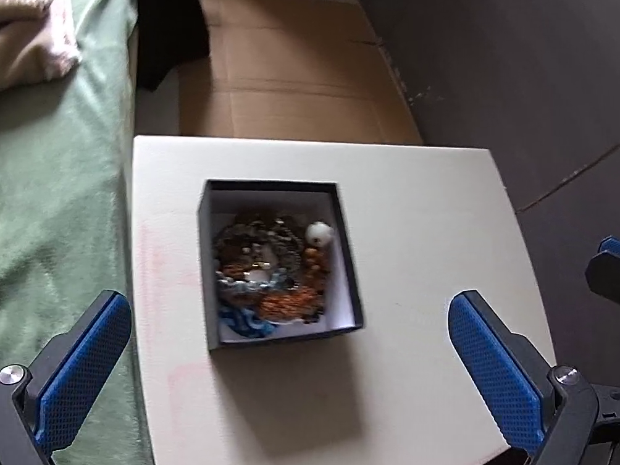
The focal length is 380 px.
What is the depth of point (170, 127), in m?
0.87
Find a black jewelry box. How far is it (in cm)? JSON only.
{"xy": [310, 202], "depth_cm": 31.6}
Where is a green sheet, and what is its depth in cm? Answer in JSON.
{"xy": [25, 189], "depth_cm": 26.9}
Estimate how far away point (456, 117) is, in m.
0.96
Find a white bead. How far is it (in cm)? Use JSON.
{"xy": [317, 233], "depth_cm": 28.8}
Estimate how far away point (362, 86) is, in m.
1.13
